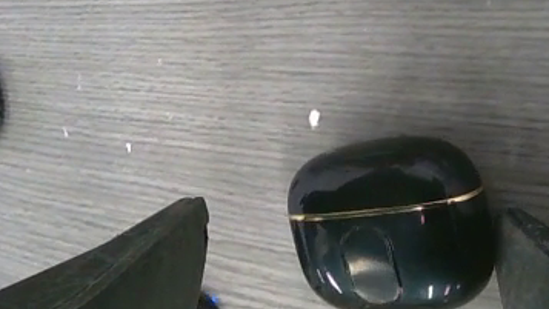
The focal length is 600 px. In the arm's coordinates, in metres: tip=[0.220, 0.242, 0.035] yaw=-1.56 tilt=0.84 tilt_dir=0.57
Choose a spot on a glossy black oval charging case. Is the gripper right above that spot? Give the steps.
Glossy black oval charging case: at (392, 225)
Where the gripper would land: (347, 224)
Error right in the image ≈ 0.015 m
Error up in the image ≈ 0.004 m
Image right, in the arm's axes = (cos(yaw), sin(yaw)) = (cos(-1.56), sin(-1.56)) = (0.011, -1.000)
Image up, in the arm's axes = (-sin(yaw), cos(yaw)) = (1.000, 0.011)
Move = error right × image right + error up × image up = 0.015 × (0.011, -1.000) + 0.004 × (1.000, 0.011) = (0.004, -0.015) m
New position = tip + move = (0.220, 0.242) + (0.004, -0.015) = (0.224, 0.227) m
Length of the move = √(0.004² + (-0.015)²) = 0.016 m
Lined up (within 0.02 m)? 0.016 < 0.02, so yes
